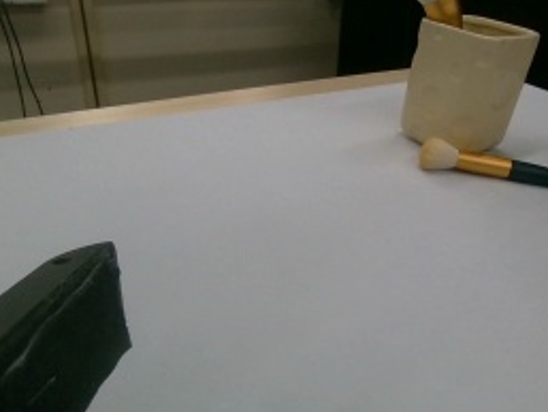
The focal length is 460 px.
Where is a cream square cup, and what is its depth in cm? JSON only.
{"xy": [472, 60], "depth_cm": 37.5}
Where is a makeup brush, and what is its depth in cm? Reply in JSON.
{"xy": [440, 156], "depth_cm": 39.4}
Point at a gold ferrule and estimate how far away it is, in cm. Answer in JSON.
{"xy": [478, 163], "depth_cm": 39.7}
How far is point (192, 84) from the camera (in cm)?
161.8
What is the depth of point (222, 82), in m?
1.673
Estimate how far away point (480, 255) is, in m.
0.305
